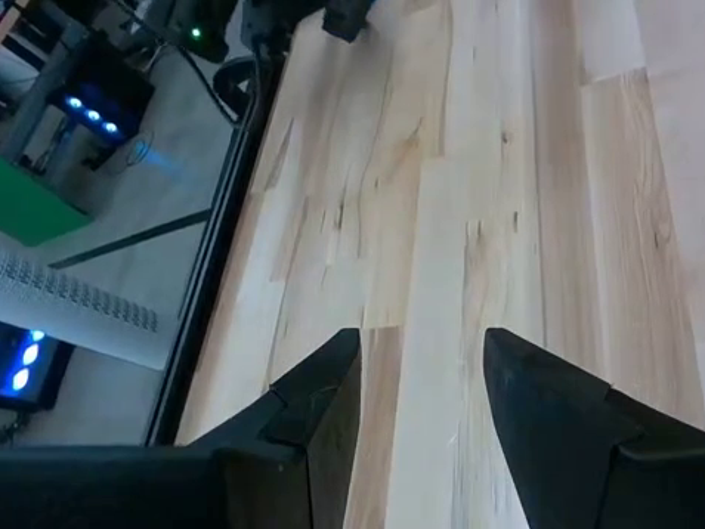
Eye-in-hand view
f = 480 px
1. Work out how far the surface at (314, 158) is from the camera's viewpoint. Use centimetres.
Roughly 50.5 cm.
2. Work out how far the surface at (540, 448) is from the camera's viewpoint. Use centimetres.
Roughly 7.6 cm.
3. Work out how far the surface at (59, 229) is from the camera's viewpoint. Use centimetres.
Roughly 325.1 cm.
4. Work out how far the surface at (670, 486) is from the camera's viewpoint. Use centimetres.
Roughly 4.6 cm.
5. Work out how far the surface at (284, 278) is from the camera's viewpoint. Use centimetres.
Roughly 44.6 cm.
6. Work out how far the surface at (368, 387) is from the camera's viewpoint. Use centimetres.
Roughly 34.0 cm.
